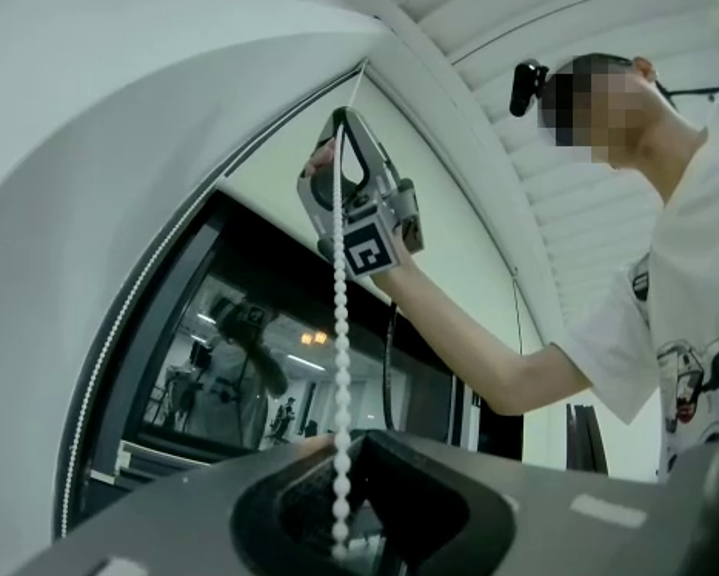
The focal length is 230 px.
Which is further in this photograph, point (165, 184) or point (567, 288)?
point (567, 288)

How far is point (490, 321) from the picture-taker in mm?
970

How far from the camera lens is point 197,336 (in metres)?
0.288

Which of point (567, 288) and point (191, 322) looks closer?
point (191, 322)

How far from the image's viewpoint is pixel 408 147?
912mm

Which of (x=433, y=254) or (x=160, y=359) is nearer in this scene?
(x=160, y=359)

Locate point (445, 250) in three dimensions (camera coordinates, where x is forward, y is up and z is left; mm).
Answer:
(824, 143, -313)

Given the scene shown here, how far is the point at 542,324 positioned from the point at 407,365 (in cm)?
248.8

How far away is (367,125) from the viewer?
238mm

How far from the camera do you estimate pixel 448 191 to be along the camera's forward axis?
3.584ft

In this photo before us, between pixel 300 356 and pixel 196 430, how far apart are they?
19.8 cm

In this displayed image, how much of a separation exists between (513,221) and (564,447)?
2.407 meters

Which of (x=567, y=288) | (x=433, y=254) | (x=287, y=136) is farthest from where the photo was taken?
(x=567, y=288)

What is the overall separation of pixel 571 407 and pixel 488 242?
2321 millimetres

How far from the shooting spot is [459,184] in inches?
48.26

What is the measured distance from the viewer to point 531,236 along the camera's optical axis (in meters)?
1.527

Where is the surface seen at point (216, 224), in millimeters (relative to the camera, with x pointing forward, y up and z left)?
(344, 108, 230)

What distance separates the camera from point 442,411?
2.020 ft

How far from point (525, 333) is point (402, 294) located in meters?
1.841

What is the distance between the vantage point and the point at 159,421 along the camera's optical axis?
215 mm

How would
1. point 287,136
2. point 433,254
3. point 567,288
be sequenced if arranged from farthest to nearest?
point 567,288 > point 433,254 > point 287,136

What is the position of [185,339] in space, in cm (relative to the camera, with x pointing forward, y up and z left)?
(27.3, -6.5, 24.0)

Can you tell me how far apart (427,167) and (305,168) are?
94.0 centimetres
